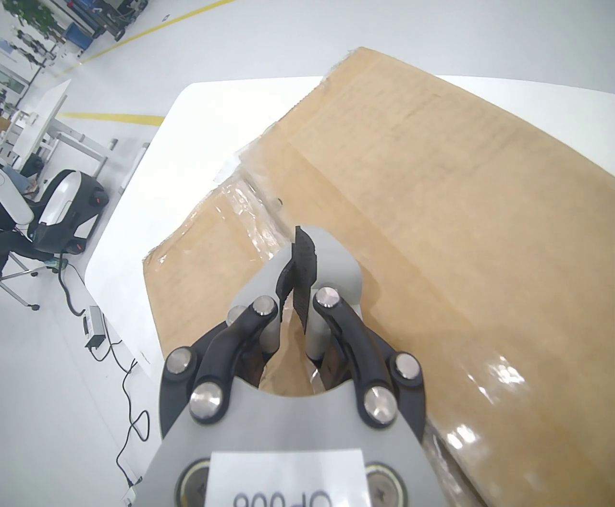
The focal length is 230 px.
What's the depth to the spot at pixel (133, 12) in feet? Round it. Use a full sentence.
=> The spot at pixel (133, 12) lies at roughly 11 feet from the camera.
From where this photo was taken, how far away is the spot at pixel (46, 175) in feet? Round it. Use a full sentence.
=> From the viewpoint of this photo, the spot at pixel (46, 175) is 10 feet away.
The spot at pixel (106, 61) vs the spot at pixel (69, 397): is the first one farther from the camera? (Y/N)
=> Y.
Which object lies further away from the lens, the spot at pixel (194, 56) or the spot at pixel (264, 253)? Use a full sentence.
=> When the spot at pixel (194, 56) and the spot at pixel (264, 253) are compared by camera distance, the farther is the spot at pixel (194, 56).
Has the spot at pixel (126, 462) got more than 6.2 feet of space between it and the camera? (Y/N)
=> N.
